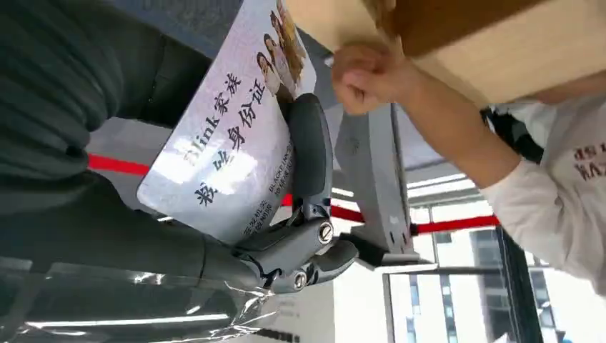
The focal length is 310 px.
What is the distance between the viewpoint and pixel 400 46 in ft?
0.695

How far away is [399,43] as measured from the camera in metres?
0.212

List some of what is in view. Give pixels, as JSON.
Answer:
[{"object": "card", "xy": [229, 128]}]
